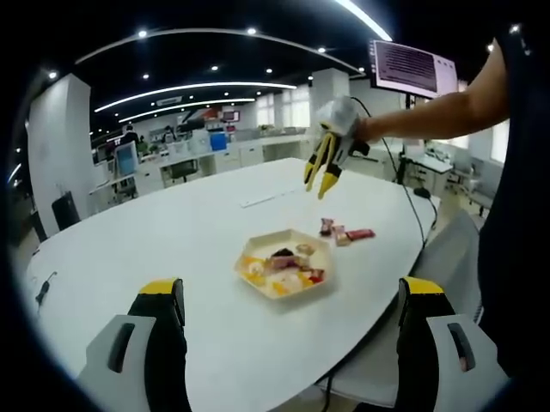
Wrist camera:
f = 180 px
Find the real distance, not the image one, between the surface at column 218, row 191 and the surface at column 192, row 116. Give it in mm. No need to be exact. 6680
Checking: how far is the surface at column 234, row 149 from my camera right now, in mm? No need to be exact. 2541
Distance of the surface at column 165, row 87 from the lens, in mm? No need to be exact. 3519
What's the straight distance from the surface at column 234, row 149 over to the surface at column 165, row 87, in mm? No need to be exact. 3877
